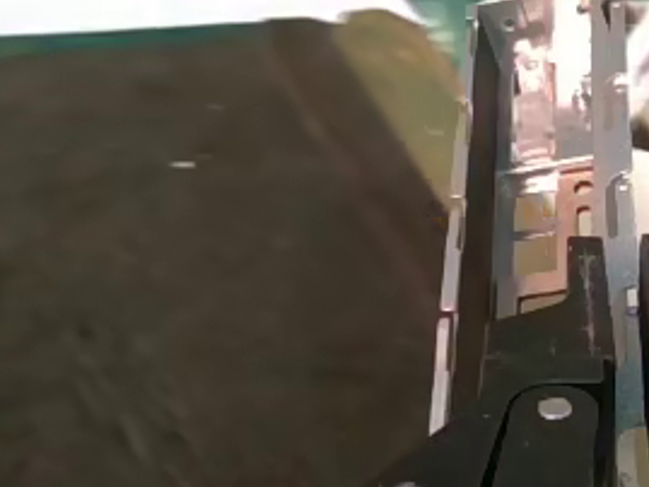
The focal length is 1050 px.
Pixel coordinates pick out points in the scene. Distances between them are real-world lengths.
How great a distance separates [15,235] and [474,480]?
0.748ft

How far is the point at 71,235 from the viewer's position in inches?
12.52

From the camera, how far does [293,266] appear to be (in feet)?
1.076

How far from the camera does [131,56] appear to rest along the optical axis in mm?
374

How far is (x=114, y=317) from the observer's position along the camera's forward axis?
0.302m

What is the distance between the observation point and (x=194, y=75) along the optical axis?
374 millimetres

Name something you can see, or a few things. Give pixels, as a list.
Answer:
- narrow grey metal channel bracket [541, 138]

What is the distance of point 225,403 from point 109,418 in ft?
0.095

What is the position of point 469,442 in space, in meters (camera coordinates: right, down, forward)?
(0.016, 0.022, 0.116)

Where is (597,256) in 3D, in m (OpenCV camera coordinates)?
(0.042, 0.002, 0.158)

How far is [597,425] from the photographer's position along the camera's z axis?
0.116 m

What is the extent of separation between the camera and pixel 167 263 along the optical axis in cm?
31.9

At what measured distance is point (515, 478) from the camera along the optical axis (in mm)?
107
